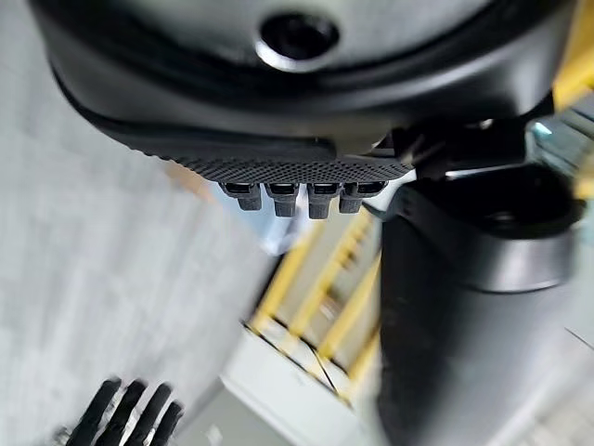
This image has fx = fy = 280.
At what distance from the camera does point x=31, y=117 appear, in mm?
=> 621 millimetres
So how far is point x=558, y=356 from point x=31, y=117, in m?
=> 0.938 metres
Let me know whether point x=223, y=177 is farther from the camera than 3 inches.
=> yes
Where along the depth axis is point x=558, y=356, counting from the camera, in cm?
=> 11.9 centimetres
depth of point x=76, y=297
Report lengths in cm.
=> 106.1 centimetres
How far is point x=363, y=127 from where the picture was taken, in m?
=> 0.060 metres
